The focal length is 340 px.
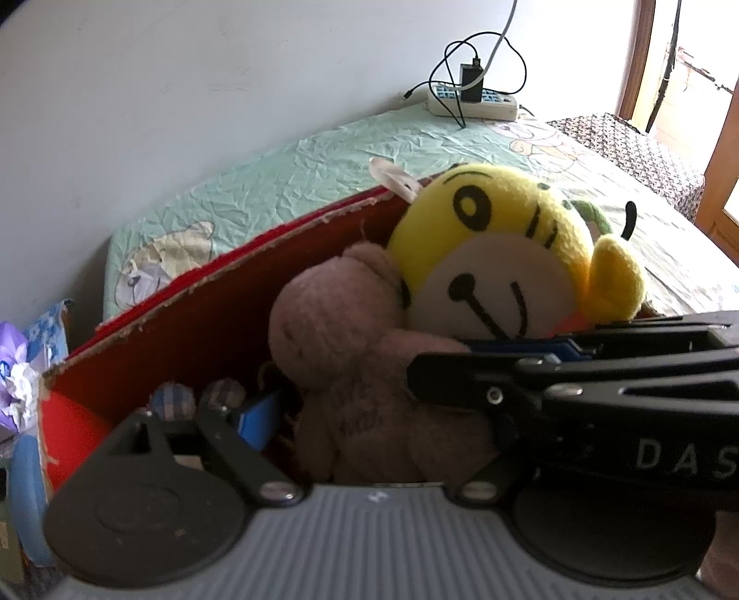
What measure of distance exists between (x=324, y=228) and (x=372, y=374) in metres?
0.08

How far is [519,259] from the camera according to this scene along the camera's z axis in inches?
5.02

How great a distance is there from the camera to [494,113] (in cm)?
51.5

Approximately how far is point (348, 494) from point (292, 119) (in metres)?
0.56

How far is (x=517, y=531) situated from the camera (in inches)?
1.90

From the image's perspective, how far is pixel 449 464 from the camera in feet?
0.34

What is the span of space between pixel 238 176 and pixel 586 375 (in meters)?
0.51

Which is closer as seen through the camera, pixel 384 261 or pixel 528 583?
pixel 528 583

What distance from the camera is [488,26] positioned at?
0.51 m

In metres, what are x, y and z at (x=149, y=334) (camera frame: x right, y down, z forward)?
(-0.119, 0.014, 0.147)

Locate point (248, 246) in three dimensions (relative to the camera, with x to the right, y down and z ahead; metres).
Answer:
(-0.065, -0.030, 0.160)

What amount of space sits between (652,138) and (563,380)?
4.423 feet

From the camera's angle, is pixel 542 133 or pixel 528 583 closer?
pixel 528 583

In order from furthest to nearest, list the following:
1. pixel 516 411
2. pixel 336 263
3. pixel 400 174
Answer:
pixel 400 174, pixel 336 263, pixel 516 411

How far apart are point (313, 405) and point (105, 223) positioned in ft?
1.66

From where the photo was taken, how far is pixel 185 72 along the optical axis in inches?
13.03

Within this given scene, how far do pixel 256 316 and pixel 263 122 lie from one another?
416 millimetres

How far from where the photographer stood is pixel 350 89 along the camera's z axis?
1.626 ft

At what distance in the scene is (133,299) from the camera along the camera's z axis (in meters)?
0.32

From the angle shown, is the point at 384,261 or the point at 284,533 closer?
the point at 284,533

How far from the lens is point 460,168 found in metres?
0.14

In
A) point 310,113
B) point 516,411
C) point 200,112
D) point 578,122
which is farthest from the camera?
point 578,122

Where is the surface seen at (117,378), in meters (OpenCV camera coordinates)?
(-0.148, 0.040, 0.148)
